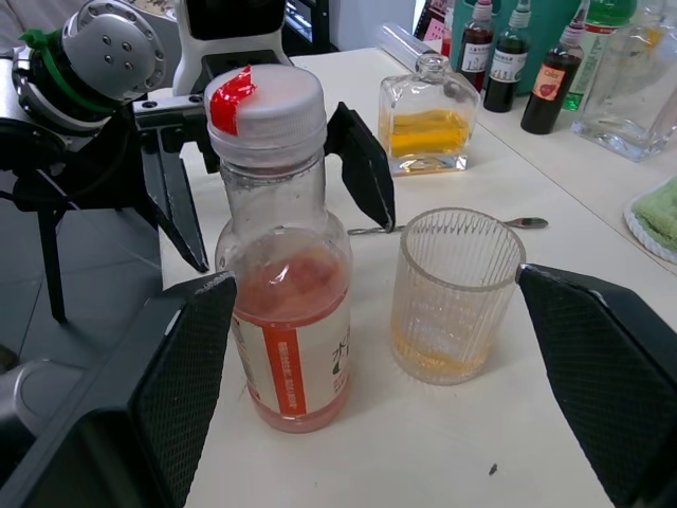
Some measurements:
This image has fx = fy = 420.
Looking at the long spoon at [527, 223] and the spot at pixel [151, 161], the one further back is the long spoon at [527, 223].
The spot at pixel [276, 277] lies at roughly 6 inches from the camera.
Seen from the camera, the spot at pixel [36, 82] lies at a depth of 10 inches.
